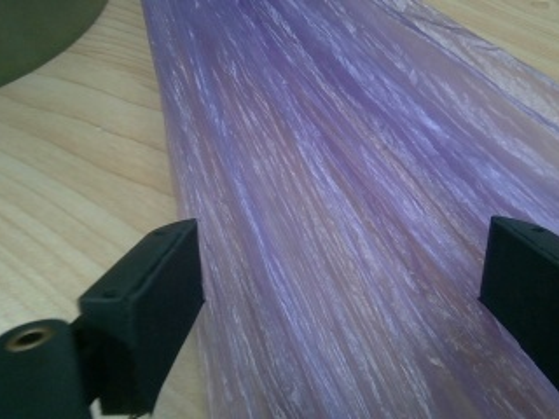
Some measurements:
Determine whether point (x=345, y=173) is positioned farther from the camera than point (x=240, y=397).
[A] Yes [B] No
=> [A]
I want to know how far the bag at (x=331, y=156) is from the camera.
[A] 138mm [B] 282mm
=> [A]
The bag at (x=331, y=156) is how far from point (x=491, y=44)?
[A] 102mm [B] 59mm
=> [A]
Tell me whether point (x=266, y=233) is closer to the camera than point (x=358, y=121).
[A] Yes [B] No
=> [A]
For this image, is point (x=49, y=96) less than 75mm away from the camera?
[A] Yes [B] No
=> [B]
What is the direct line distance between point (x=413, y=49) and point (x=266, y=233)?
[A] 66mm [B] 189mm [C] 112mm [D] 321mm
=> [C]
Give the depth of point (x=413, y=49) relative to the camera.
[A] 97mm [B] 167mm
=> [B]
